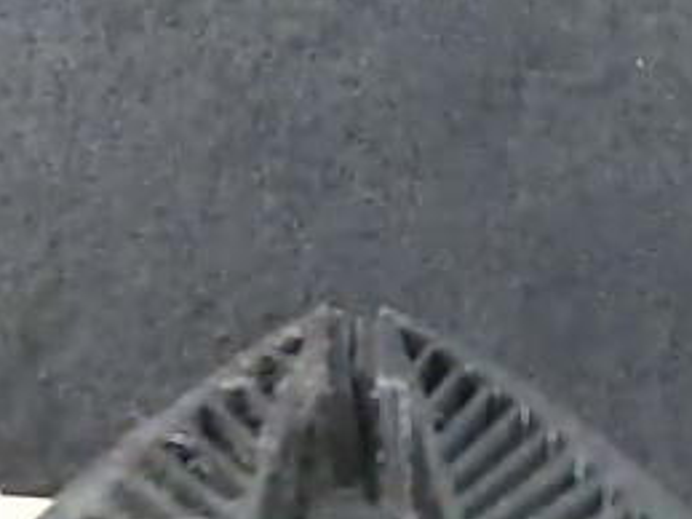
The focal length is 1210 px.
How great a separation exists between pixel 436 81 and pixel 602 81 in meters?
0.026

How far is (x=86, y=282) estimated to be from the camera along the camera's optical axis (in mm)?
182

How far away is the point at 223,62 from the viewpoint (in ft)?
0.617

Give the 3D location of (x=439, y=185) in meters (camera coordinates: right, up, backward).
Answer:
(0.014, 0.011, -0.183)

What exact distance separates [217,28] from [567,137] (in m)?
0.057

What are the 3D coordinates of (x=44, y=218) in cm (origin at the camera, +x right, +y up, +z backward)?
(-4.4, 0.6, -18.4)

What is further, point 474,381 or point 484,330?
point 484,330

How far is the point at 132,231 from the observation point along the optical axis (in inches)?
7.22

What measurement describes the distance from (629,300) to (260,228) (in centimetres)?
5.6

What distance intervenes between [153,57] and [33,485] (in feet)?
0.214

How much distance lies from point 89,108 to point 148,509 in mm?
99

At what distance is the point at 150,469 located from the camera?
10.5 centimetres

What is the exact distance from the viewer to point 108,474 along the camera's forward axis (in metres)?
0.104

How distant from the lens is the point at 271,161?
0.185 meters

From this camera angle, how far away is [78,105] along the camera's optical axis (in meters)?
0.187

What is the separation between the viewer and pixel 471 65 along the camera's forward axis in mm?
187

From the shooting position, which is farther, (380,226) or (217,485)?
(380,226)

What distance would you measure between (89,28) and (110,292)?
0.042 meters

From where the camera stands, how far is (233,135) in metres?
0.186

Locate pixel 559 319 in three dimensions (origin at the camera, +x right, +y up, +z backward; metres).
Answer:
(0.032, -0.009, -0.179)
